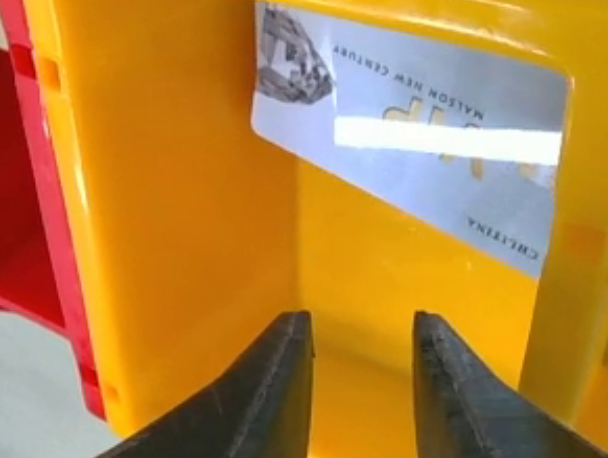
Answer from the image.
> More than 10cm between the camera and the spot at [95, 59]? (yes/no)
Yes.
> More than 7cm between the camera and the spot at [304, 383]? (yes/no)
Yes.
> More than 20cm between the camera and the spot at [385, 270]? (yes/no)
Yes.
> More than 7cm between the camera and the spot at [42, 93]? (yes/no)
Yes.
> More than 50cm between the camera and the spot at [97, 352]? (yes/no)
No.
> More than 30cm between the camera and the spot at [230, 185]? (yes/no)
No.
